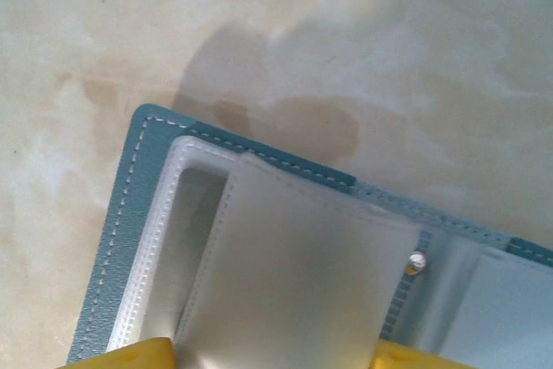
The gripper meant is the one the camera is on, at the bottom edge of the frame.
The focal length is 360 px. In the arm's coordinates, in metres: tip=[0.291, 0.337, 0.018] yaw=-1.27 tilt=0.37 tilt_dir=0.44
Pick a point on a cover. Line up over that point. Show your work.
Cover: at (117, 252)
Spot straight below the gripper: (264, 356)
Error right in the picture ≈ -0.041 m
Error up in the picture ≈ 0.025 m
Picture right, in the arm's axes = (cos(yaw), sin(yaw)) = (cos(-1.27), sin(-1.27)) = (0.296, -0.955)
Picture up, in the arm's axes = (-sin(yaw), cos(yaw)) = (0.955, 0.296)
Move = error right * picture right + error up * picture up = -0.041 * (0.296, -0.955) + 0.025 * (0.955, 0.296) = (0.012, 0.047) m
New position = tip + move = (0.291, 0.337) + (0.012, 0.047) = (0.303, 0.384) m
Length of the move = sqrt(0.012^2 + 0.047^2) = 0.049 m
Lined up before the move (within 0.02 m)? 0.049 >= 0.02, so no
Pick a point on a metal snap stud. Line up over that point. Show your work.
Metal snap stud: at (416, 264)
Spot straight below the gripper: (264, 356)
Error right in the picture ≈ 0.041 m
Error up in the picture ≈ 0.023 m
Picture right, in the arm's axes = (cos(yaw), sin(yaw)) = (cos(-1.27), sin(-1.27)) = (0.296, -0.955)
Picture up, in the arm's axes = (-sin(yaw), cos(yaw)) = (0.955, 0.296)
Move = error right * picture right + error up * picture up = 0.041 * (0.296, -0.955) + 0.023 * (0.955, 0.296) = (0.034, -0.032) m
New position = tip + move = (0.291, 0.337) + (0.034, -0.032) = (0.325, 0.305) m
Length of the move = sqrt(0.034^2 + (-0.032)^2) = 0.047 m
Lined up before the move (within 0.02 m)? 0.047 >= 0.02, so no
